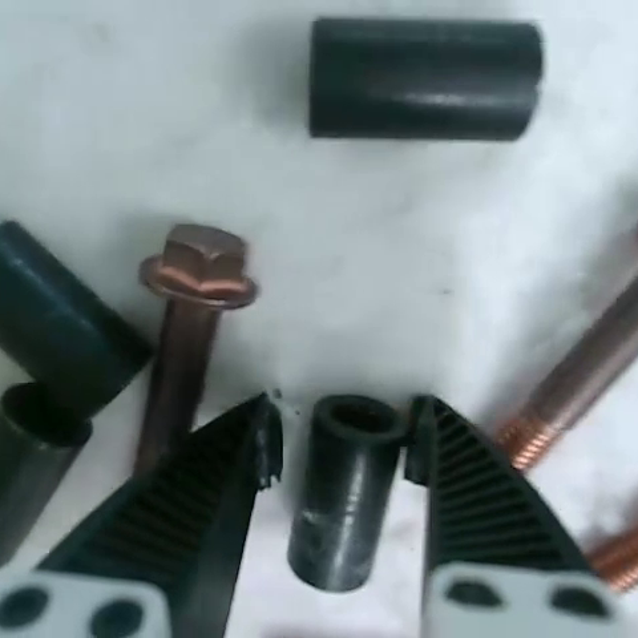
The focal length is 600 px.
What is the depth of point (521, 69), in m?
0.091
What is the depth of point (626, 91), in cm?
10.1
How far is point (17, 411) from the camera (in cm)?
11.7
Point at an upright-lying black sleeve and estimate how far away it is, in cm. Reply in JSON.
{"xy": [343, 495], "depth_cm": 11.9}
